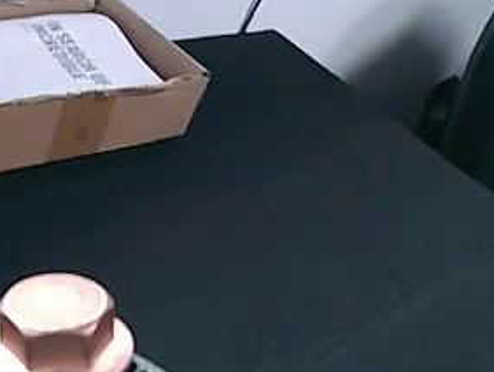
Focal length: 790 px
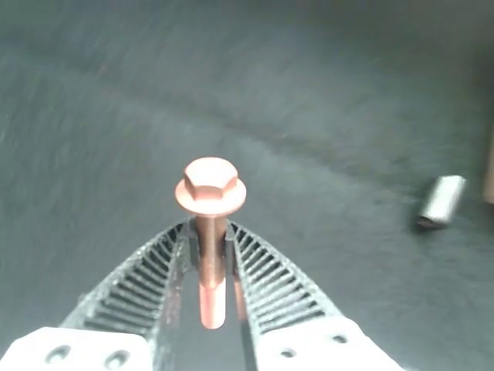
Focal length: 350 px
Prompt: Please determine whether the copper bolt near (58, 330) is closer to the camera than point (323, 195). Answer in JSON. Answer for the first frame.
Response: {"value": true}

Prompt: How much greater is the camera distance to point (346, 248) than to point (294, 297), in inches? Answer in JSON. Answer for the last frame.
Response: {"value_in": 5.6}

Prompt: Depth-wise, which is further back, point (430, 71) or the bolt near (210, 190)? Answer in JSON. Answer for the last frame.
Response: {"value": "point (430, 71)"}

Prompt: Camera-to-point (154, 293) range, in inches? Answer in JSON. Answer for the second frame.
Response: {"value_in": 3.7}

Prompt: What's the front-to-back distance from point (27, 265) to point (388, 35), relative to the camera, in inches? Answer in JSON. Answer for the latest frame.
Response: {"value_in": 3.6}

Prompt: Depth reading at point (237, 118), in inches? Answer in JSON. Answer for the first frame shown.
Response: {"value_in": 26.9}

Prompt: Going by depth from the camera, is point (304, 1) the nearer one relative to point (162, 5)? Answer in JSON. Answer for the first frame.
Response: {"value": false}

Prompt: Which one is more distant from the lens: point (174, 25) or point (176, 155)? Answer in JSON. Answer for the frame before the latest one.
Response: {"value": "point (174, 25)"}

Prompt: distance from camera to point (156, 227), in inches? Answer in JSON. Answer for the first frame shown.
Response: {"value_in": 19.9}

